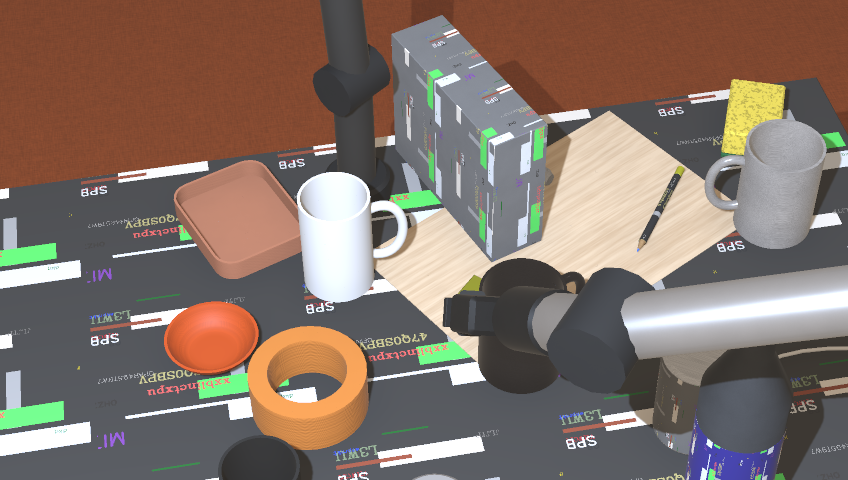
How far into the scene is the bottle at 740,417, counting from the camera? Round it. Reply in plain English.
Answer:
Somewhere near 134 cm.
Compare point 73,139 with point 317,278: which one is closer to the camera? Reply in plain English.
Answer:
Point 317,278 is nearer.
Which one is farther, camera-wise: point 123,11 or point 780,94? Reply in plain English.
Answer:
That's point 123,11.
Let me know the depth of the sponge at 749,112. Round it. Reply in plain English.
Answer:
Roughly 183 cm from the viewpoint.
